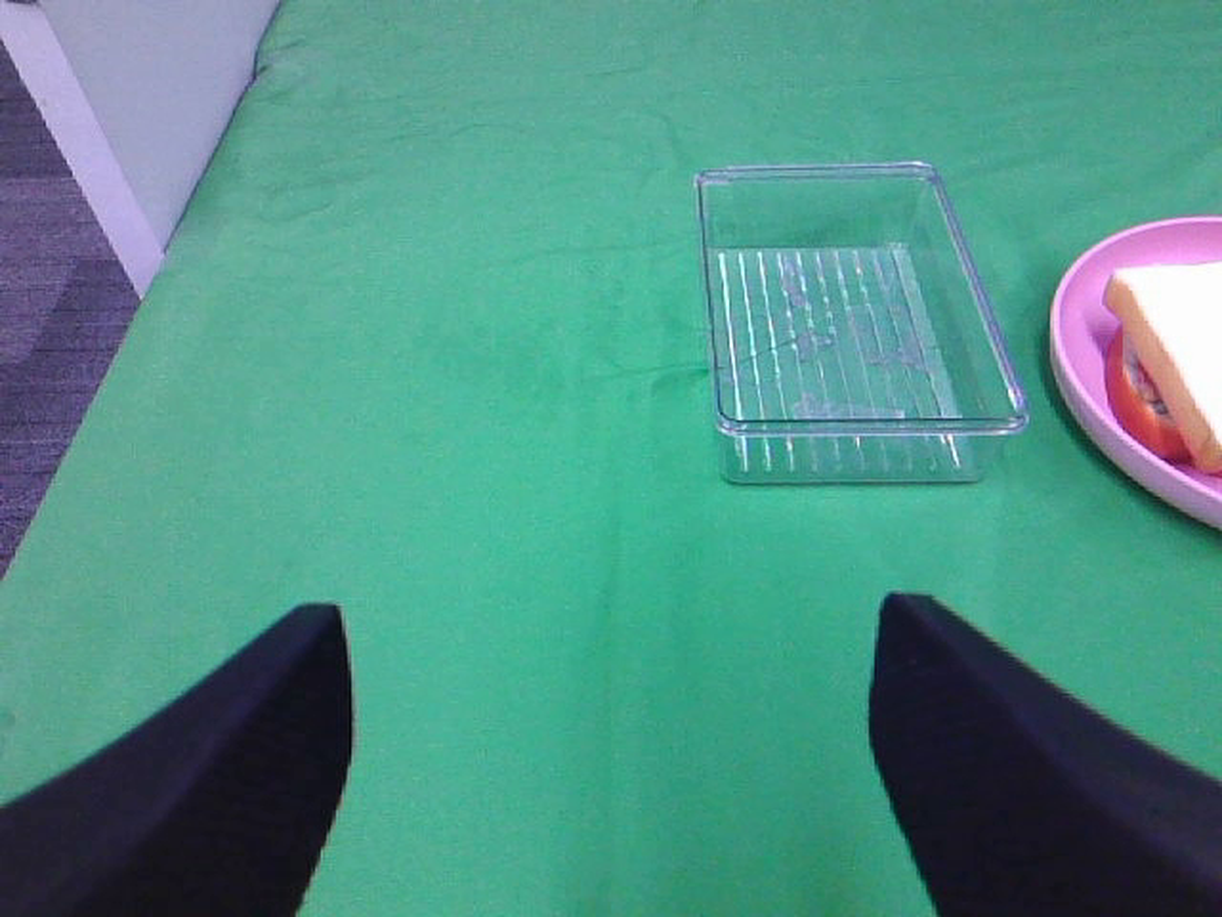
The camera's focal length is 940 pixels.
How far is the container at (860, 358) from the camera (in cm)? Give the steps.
True size ≈ 13.9 cm
Edge pixels: (711, 335), (991, 313)
Size in pixels = √((991 − 711)² + (335 − 313)²) = 281 px
Depth = focal length × true size / size in pixels = 940 × 13.9 / 281 = 46.5 cm
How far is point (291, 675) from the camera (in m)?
0.099
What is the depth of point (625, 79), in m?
0.684
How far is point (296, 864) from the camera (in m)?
0.102
